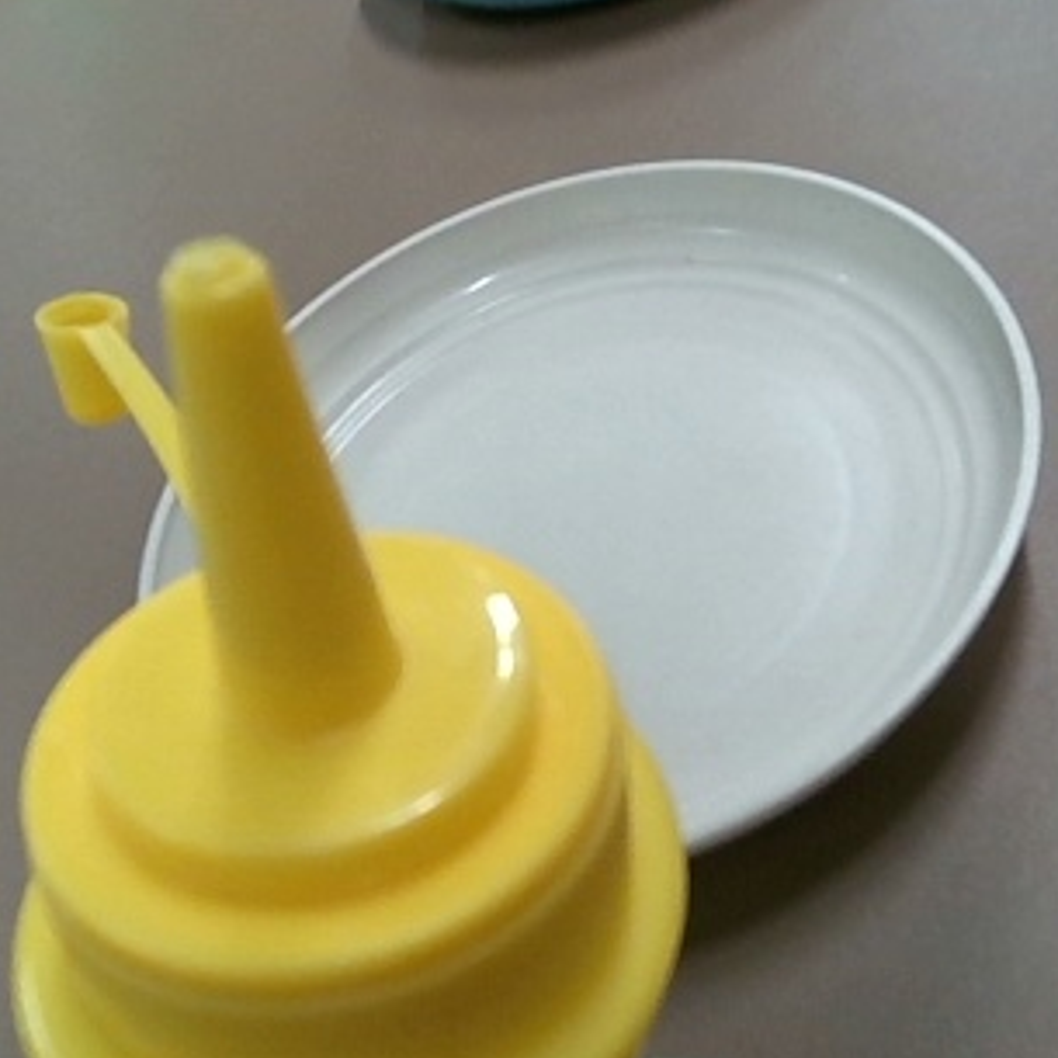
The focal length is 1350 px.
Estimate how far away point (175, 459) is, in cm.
16.9
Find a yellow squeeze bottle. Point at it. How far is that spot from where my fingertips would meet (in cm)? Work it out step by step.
Where the fingertips would meet: at (471, 1019), depth ≈ 16.4 cm
Yellow squeeze bottle: at (355, 907), depth ≈ 7.9 cm
Forward = object depth - fingertip depth = 7.9 - 16.4 = -8.5 cm
Right of the fingertips ≈ -0.1 cm
Down from the fingertips ≈ -3.8 cm
Total distance = sqrt(forward^2 + right^2 + down^2) = sqrt((-8.5)^2 + (-0.1)^2 + (-3.8)^2) = 9.3 cm
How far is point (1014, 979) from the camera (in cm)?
22.1
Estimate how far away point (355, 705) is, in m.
0.084
